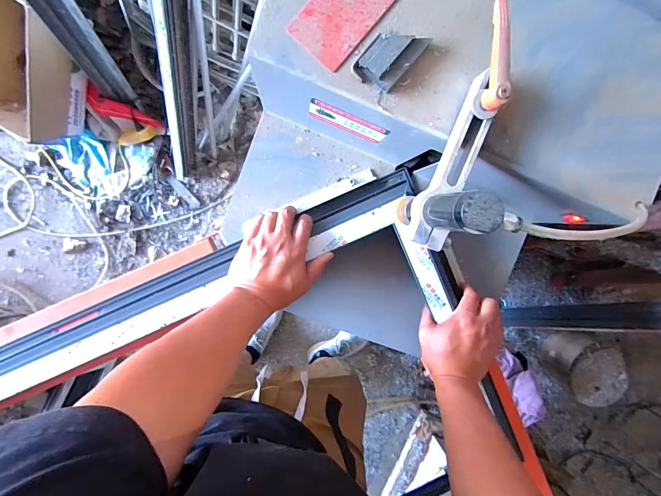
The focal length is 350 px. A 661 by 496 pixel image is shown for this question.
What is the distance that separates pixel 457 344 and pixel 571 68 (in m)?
0.378

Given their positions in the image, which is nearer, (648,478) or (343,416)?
(343,416)

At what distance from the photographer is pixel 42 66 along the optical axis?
3.227ft

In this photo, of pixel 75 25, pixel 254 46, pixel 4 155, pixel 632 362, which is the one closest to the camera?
pixel 254 46

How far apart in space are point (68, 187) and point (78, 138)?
0.588 ft

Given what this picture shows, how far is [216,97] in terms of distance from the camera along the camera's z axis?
1228 millimetres

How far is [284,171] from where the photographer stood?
578mm

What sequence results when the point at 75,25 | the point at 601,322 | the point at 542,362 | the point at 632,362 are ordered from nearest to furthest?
1. the point at 75,25
2. the point at 601,322
3. the point at 542,362
4. the point at 632,362

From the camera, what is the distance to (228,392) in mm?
557

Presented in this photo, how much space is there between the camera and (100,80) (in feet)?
3.507

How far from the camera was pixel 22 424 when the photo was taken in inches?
8.93

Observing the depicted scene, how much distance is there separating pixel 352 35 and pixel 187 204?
1099 millimetres

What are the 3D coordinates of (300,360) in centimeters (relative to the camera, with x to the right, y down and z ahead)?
(-12.0, 45.1, 141.4)

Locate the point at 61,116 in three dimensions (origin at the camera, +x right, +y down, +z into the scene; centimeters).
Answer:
(-84.4, -41.3, 110.7)

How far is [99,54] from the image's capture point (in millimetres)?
985

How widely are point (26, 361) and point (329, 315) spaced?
465mm

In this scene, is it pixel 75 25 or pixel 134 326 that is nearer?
pixel 134 326

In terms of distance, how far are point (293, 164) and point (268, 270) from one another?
193 mm

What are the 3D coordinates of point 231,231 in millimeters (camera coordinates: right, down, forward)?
(-163, -27, 578)

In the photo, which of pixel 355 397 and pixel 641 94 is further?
pixel 355 397

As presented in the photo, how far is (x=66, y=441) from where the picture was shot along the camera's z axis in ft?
0.693

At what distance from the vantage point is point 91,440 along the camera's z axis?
21.4cm

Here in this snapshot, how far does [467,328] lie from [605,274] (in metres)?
1.431
